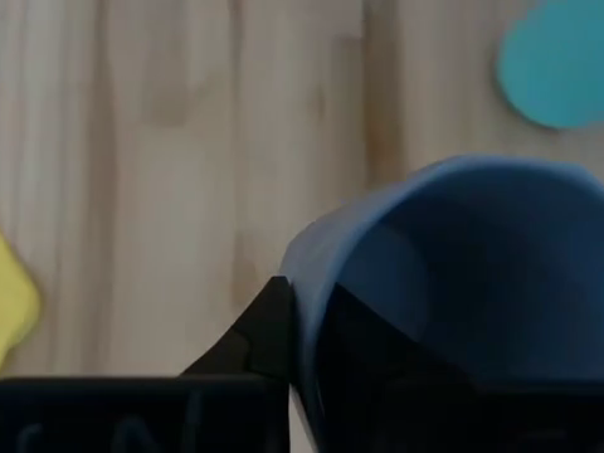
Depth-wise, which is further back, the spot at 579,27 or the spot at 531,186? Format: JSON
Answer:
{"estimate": "spot at 579,27"}
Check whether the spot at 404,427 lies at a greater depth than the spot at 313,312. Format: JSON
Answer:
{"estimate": false}
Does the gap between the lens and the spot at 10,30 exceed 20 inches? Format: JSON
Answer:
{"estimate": false}
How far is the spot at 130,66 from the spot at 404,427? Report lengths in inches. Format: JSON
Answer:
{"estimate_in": 16.9}
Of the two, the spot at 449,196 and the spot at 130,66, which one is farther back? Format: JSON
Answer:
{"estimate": "spot at 130,66"}
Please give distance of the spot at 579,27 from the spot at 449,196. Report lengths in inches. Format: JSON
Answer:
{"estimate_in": 6.7}
